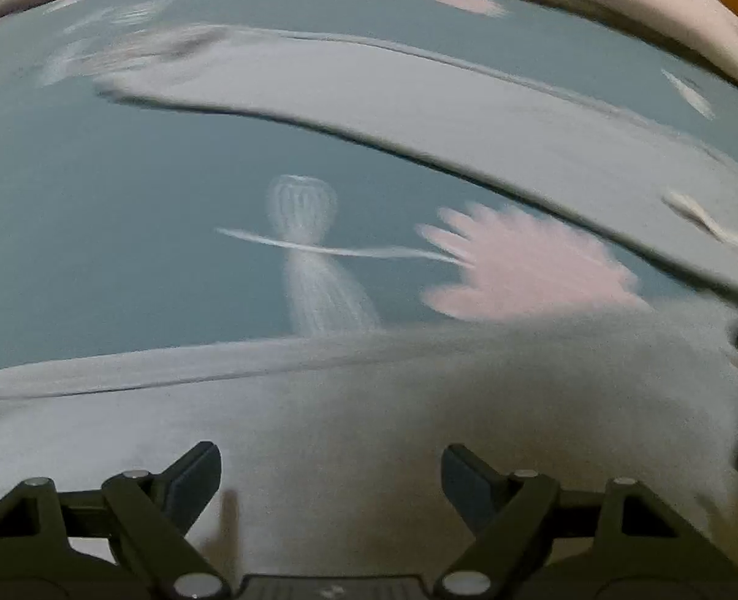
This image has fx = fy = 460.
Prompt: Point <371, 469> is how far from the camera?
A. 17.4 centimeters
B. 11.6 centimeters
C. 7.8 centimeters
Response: A

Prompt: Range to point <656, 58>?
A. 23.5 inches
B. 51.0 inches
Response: A

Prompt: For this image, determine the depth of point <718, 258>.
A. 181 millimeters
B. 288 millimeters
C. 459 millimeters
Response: B

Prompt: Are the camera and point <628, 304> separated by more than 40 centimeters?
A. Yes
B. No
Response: B

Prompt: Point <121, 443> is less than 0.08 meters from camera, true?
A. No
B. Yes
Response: A

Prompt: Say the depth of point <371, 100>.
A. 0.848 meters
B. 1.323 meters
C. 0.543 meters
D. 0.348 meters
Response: D

